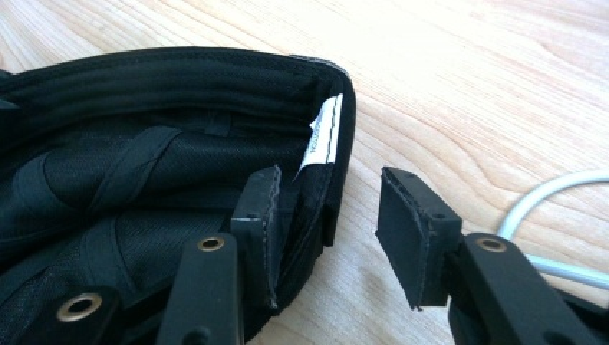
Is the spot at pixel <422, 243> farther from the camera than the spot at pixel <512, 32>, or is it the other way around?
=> The spot at pixel <512, 32>.
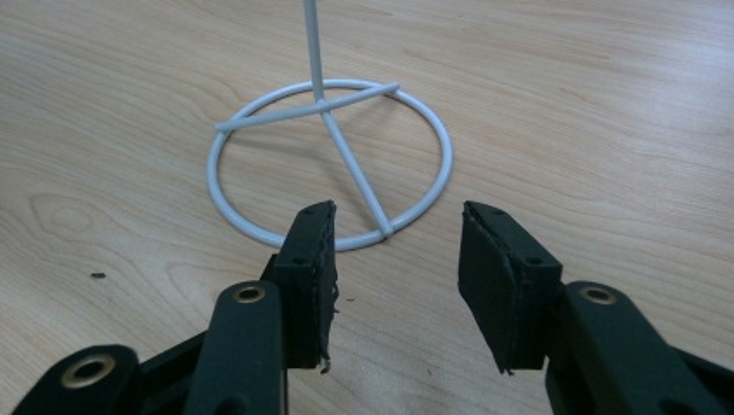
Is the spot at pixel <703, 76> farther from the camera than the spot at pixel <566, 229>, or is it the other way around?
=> The spot at pixel <703, 76>.
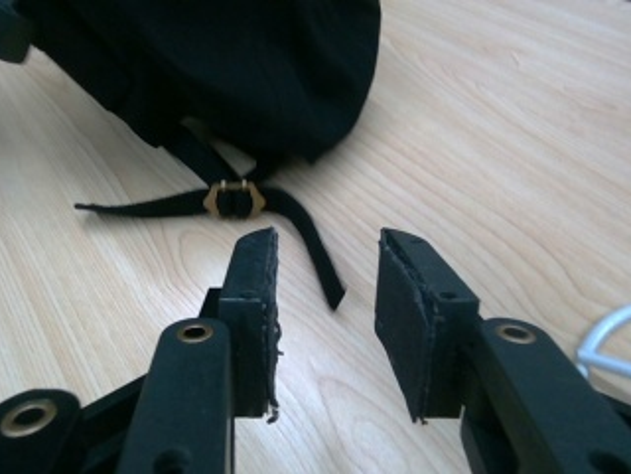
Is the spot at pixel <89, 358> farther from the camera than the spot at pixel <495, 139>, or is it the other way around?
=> The spot at pixel <495, 139>.
